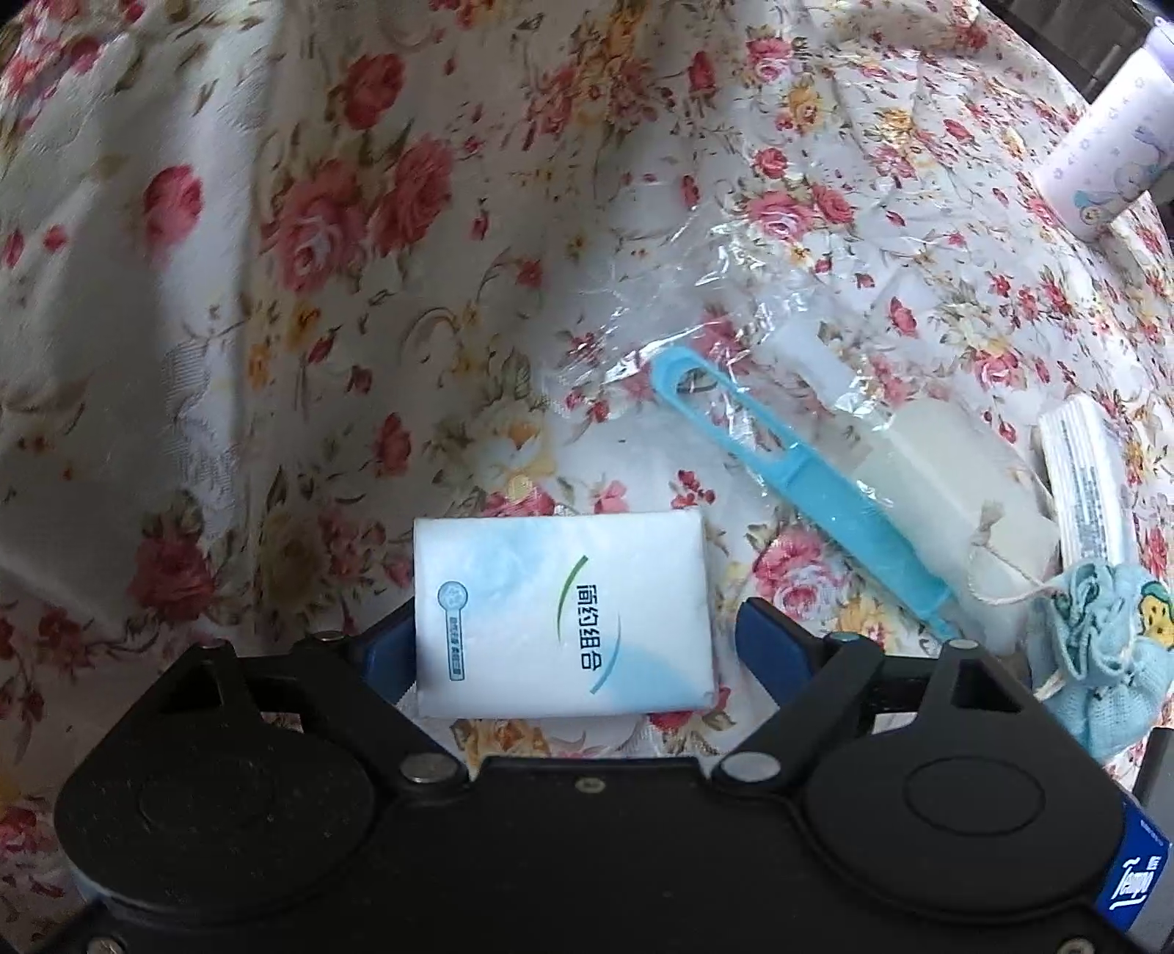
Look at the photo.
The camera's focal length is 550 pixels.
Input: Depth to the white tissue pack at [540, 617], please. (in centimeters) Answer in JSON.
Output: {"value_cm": 12.0}
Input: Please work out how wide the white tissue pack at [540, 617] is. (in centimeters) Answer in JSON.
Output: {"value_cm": 4.6}
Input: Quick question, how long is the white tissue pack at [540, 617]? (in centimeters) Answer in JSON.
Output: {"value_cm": 6.7}
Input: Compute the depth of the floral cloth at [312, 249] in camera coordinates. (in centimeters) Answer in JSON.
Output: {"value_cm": 9.2}
